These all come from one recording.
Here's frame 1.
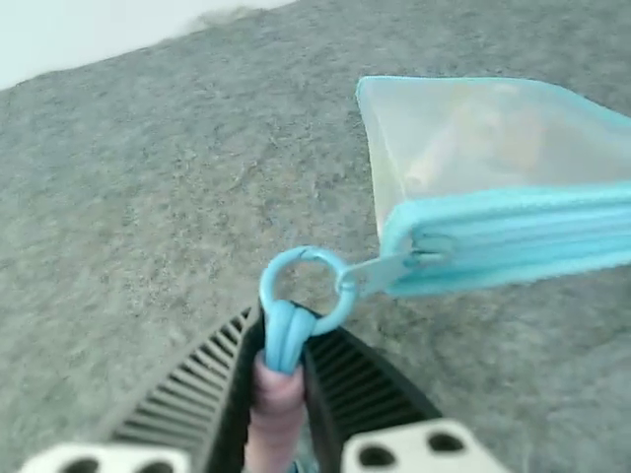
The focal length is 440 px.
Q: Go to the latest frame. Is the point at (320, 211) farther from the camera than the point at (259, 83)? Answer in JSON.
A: {"result": false}
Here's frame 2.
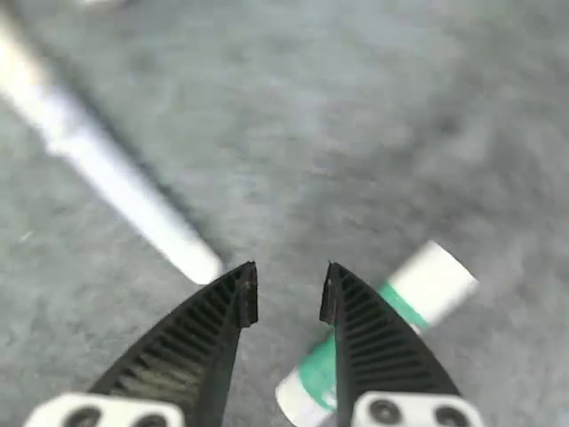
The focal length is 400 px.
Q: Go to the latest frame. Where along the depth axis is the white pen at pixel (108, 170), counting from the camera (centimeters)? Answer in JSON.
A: {"result_cm": 14.1}
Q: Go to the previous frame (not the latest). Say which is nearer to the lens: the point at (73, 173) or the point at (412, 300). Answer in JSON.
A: {"result": "point at (412, 300)"}
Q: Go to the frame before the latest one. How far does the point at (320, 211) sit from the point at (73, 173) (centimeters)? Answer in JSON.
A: {"result_cm": 17.6}
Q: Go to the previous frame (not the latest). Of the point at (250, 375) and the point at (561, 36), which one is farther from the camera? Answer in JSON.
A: {"result": "point at (561, 36)"}
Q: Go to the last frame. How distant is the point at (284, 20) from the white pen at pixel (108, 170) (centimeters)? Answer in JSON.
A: {"result_cm": 7.9}
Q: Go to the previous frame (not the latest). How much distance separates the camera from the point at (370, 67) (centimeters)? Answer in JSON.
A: {"result_cm": 32.8}
